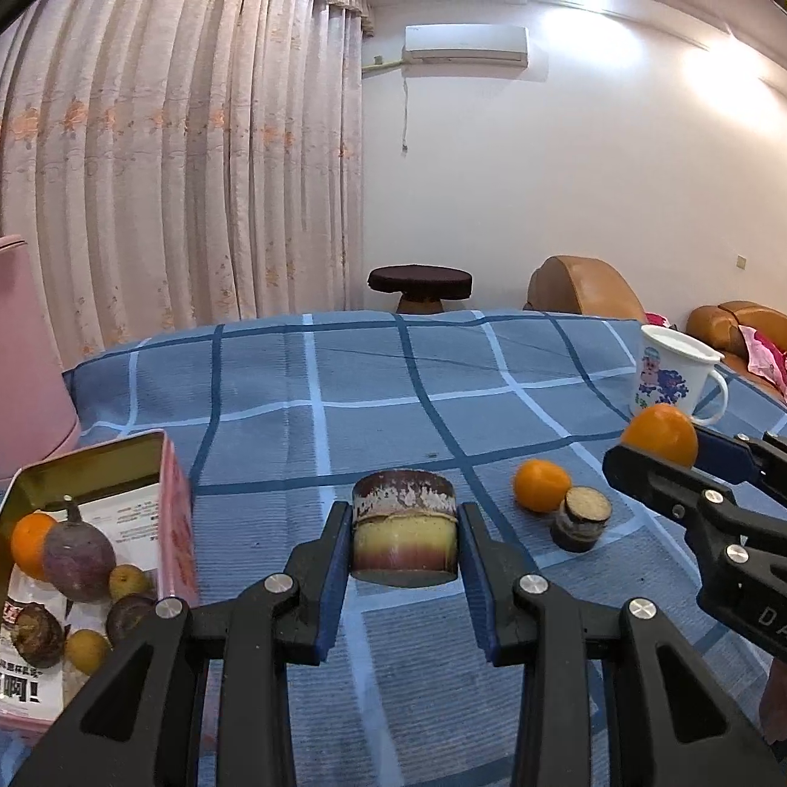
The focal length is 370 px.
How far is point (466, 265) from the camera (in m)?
2.417
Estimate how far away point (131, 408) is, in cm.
32.8
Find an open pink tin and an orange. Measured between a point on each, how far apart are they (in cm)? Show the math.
Open pink tin: pixel (177, 521), depth ≈ 17.9 cm
Orange: pixel (540, 485), depth ≈ 22.7 cm
Offset across the image ≈ 21.8 cm
Depth offset = 22.7 - 17.9 = 4.8 cm
Total distance = √(offset across the image² + depth offset²) = √(21.8² + 4.8²) = 22.3 cm
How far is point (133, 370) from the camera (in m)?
0.333
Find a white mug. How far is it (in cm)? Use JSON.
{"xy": [674, 379], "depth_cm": 30.0}
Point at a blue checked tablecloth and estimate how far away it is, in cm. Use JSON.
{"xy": [386, 394], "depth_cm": 37.0}
